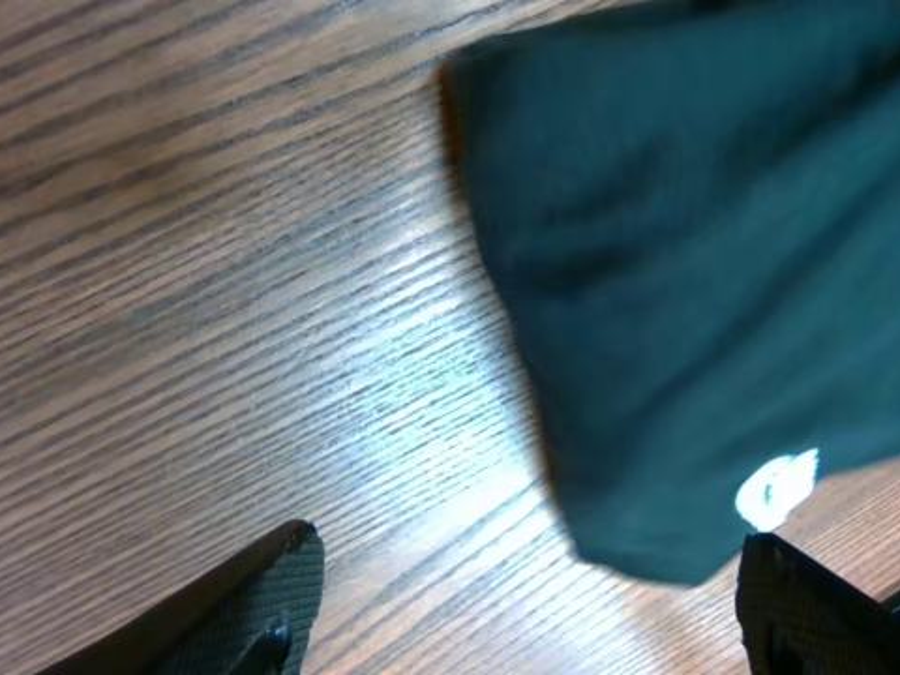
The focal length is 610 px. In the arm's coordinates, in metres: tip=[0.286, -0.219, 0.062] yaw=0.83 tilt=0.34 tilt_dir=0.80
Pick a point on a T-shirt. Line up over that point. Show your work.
T-shirt: at (801, 186)
Going straight down, the gripper lands at: (437, 349)
Offset right in the picture ≈ 0.096 m
Offset up in the picture ≈ 0.037 m
Picture right, in the arm's axes = (cos(yaw), sin(yaw)) = (cos(0.83), sin(0.83)) = (0.675, 0.738)
Picture up, in the arm's axes = (-sin(yaw), cos(yaw)) = (-0.738, 0.675)
Move = offset right × picture right + offset up × picture up = 0.096 × (0.675, 0.738) + 0.037 × (-0.738, 0.675) = (0.037, 0.096) m
Target = tip + move = (0.286, -0.219) + (0.037, 0.096) = (0.323, -0.123) m
Length of the move = √(0.037² + 0.096²) = 0.103 m
Lined up before moving (within 0.02 m)? 0.103 ≥ 0.02, so no
